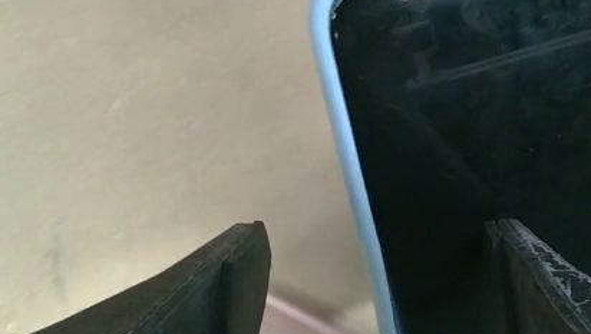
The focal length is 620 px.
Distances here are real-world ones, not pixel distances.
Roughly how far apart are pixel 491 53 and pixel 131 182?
14.6 centimetres

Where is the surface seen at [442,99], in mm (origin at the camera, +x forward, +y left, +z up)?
(129, -31, 14)

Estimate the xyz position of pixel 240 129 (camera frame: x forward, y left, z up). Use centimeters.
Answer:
(24.0, 2.0, 1.4)

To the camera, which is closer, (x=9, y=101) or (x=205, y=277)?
(x=205, y=277)

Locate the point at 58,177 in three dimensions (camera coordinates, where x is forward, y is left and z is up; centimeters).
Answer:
(22.5, 7.8, -0.3)

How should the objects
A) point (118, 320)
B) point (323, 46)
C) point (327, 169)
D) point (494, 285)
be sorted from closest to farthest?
point (118, 320) → point (323, 46) → point (494, 285) → point (327, 169)

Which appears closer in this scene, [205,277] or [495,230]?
[205,277]

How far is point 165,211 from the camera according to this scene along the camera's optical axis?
0.234 metres

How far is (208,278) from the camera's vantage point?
11.0 cm

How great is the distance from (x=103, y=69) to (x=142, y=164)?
3.5 cm

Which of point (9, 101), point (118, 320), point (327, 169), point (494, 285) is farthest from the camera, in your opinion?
point (327, 169)

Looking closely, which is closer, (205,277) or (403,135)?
(205,277)

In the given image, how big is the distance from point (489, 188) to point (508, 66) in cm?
3.0

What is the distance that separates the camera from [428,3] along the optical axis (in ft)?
0.391

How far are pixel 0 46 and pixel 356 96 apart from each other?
0.144 metres

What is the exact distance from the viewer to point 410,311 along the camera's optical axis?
15.0 centimetres

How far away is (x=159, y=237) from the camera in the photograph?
9.21 inches

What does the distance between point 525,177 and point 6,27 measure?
0.572 feet

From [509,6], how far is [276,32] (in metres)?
0.132

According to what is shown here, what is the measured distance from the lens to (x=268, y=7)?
9.49 inches

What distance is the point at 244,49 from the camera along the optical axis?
0.239 meters

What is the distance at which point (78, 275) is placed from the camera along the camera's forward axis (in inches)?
8.97

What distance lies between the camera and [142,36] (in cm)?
23.0
